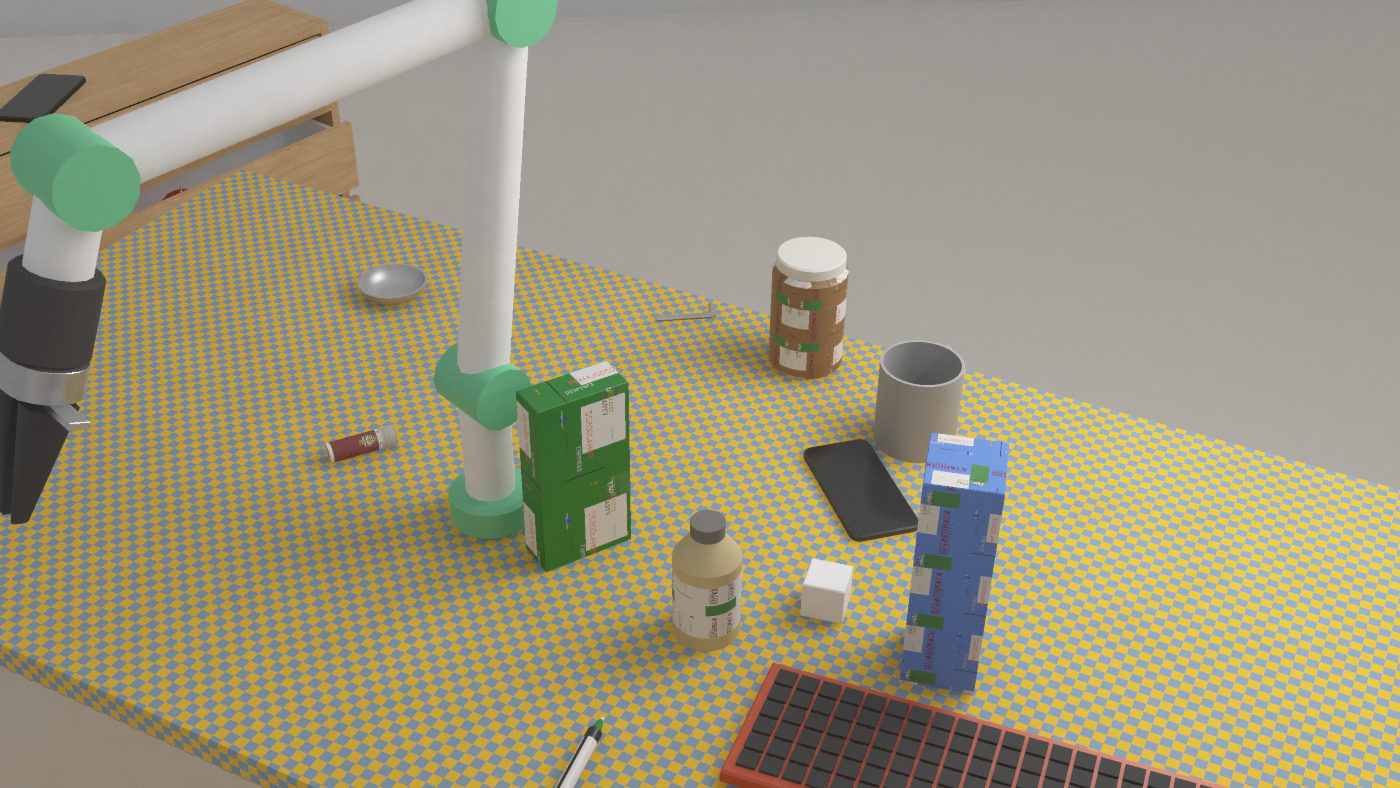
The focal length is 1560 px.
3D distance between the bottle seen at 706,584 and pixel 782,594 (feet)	0.4
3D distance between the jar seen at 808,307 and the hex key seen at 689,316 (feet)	0.6
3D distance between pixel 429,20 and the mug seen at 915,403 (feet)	2.0
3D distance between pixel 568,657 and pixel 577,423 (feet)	0.7
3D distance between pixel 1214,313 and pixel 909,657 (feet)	6.5
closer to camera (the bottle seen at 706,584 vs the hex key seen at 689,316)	bottle
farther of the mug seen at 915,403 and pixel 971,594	mug seen at 915,403
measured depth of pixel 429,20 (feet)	3.9
